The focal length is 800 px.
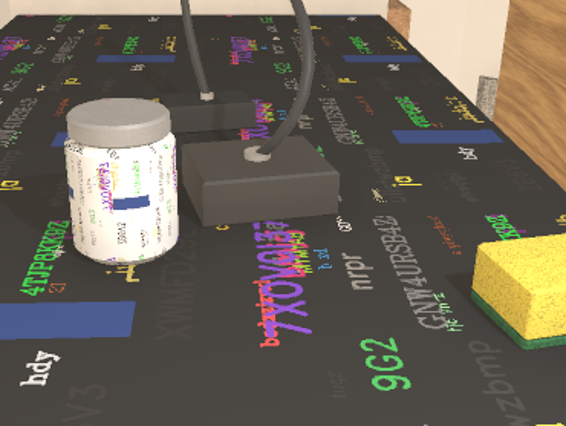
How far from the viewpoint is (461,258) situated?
21.96 inches

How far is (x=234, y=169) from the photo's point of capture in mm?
603

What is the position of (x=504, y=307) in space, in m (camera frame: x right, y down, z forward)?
(0.128, 0.055, 0.469)

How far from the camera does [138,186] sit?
0.510m

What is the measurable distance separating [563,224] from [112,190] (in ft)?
1.110

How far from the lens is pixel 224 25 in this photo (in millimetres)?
1292

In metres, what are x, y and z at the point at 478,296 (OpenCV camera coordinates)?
(0.120, 0.051, 0.498)

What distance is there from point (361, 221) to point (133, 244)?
7.08 inches

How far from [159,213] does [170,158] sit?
3.7 centimetres

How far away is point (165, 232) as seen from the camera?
1.763ft

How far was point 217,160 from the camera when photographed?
2.035ft

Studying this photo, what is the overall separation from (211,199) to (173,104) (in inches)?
9.03

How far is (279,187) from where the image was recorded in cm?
59.5

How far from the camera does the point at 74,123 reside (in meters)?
0.503

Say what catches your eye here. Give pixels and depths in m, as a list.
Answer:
- jar (121, 180): 0.504 m
